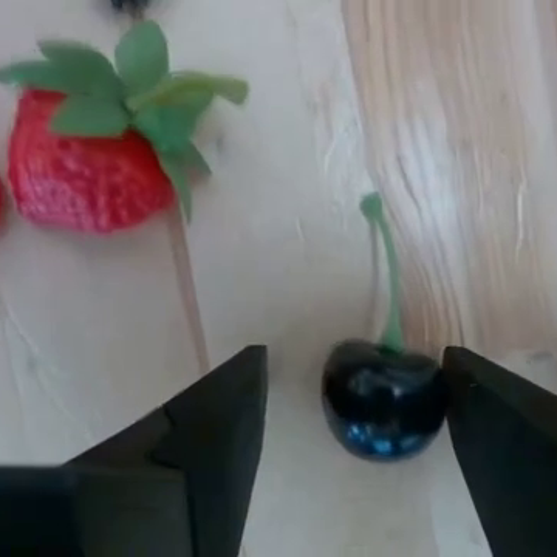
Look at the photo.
Going by the photo, to move the dark cherry at x=384, y=399 to where the strawberry at x=101, y=147 is, would you go right or left?
left
quick one: in the image, would the strawberry at x=101, y=147 go down or up to get to the dark cherry at x=384, y=399?
down
